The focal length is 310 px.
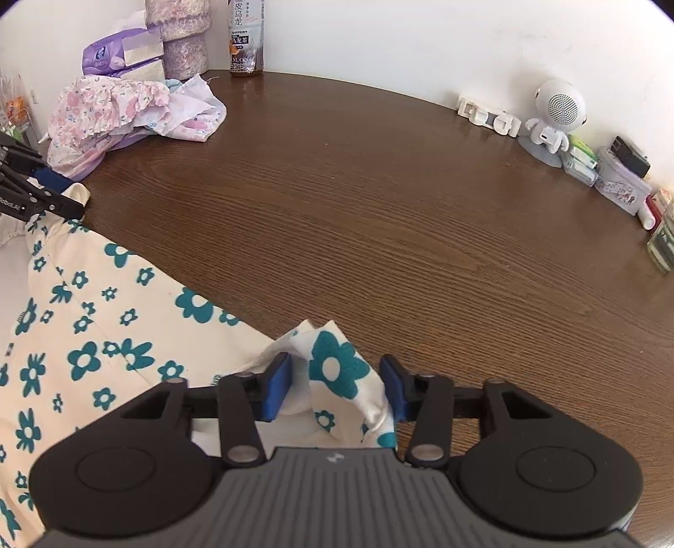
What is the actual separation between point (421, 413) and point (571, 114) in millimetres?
482

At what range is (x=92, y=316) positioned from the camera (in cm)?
16.9

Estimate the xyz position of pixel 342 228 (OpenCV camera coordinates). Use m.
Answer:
(0.004, -0.044, 0.244)

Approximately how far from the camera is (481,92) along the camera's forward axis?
408 mm

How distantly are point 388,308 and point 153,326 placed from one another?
0.496ft

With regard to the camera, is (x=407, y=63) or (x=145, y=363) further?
(x=407, y=63)

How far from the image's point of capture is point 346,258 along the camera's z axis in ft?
0.74

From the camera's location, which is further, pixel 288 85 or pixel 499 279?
pixel 288 85

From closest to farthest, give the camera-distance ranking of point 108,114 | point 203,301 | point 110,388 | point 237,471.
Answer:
point 237,471 → point 110,388 → point 203,301 → point 108,114

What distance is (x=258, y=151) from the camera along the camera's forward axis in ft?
1.00

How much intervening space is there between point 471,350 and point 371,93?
16.94 inches

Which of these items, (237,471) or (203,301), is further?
(203,301)

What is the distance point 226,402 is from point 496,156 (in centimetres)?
42.0

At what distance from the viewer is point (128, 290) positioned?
18.6 centimetres

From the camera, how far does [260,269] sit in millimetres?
214

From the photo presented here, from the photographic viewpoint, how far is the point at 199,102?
0.32 meters

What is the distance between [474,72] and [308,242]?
42.3cm

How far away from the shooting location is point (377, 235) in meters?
0.24

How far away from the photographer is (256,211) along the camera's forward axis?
24.9cm

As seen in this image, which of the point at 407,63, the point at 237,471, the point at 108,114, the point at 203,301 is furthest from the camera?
the point at 407,63

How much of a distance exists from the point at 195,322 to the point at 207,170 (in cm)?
17.9

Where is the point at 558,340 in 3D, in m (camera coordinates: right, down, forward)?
(0.171, 0.043, 0.197)

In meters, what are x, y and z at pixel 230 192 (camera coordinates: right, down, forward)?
(-0.096, -0.083, 0.262)
